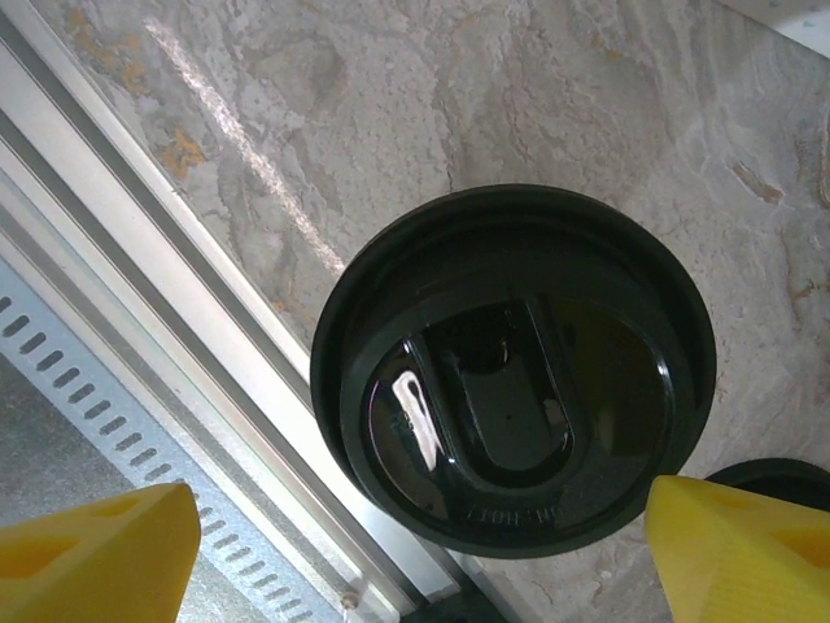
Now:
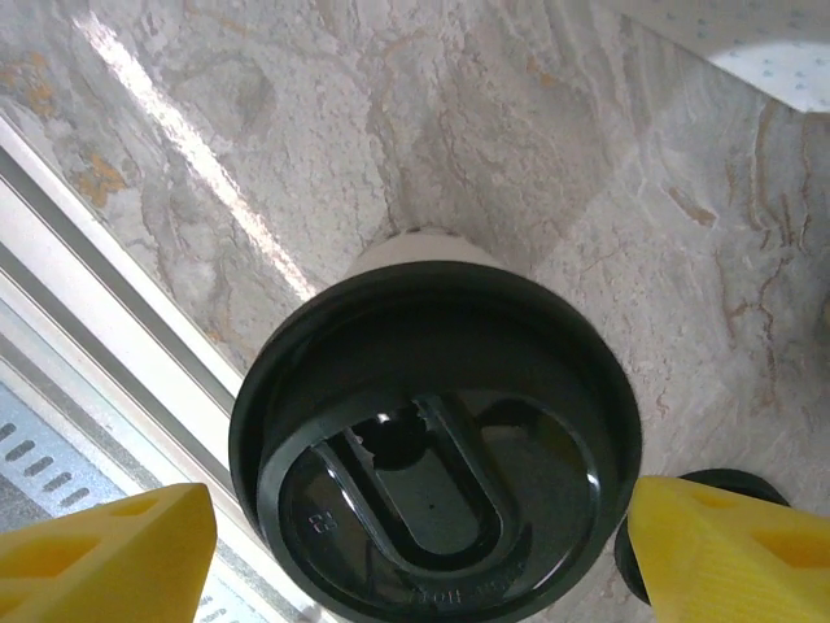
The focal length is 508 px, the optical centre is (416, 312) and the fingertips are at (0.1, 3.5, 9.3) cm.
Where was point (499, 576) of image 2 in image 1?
[560, 502]
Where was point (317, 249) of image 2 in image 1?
[380, 222]
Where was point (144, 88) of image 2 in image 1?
[226, 67]
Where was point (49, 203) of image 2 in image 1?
[134, 176]
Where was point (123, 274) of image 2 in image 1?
[197, 244]
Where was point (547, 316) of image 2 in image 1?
[630, 241]
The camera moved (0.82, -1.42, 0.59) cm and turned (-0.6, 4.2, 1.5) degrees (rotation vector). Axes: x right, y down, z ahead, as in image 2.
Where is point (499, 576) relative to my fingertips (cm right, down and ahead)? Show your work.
In image 1: (560, 502)
Lens distortion: small
Corrected for the turn = (560, 502) rotated by (0.6, -4.2, -1.5) degrees = (525, 489)
Parallax in y = 489 − 576 = -87 px
Pixels from centre = 489 − 312 = 177 px
Depth = (focal length × move down − pixels from centre × move ahead) / parallax = (508 × (-1.42) − 177 × 0.59) / (-87) = (-721.36 − 104.43) / (-87) = -825.79 / (-87) = 9.5 cm
Right of the camera = (x − centre x) × depth / focal length = (499 − 416) × 9.5 / 508 = 1.6 cm
Down from the camera = (y − centre y) × depth / focal length = (576 − 312) × 9.5 / 508 = 4.9 cm
From the fingertips = (right, down, depth) − fingertips = (1.6, 4.9, 9.5) − (0.1, 3.5, 9.3) = (1.5, 1.4, 0.2) cm
Would closing now pinch that exact spot? maybe
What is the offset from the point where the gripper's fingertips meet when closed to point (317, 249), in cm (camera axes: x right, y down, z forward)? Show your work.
In image 1: (380, 222)
Lens distortion: small
Corrected for the turn = (380, 222) rotated by (0.6, -4.2, -1.5) degrees = (340, 217)
Parallax in y = 217 − 249 = -32 px
Pixels from centre = 217 − 312 = -95 px
Depth = (focal length × move down − pixels from centre × move ahead) / parallax = (508 × (-1.42) − (-95) × 0.59) / (-32) = (-721.36 − (-56.05)) / (-32) = -665.31 / (-32) = 20.8 cm
Right of the camera = (x − centre x) × depth / focal length = (317 − 416) × 20.8 / 508 = -4.1 cm
Down from the camera = (y − centre y) × depth / focal length = (249 − 312) × 20.8 / 508 = -2.6 cm
From the fingertips = (right, down, depth) − fingertips = (-4.1, -2.6, 20.8) − (0.1, 3.5, 9.3) = (-4.2, -6.1, 11.5) cm
Would closing now pinch that exact spot? no
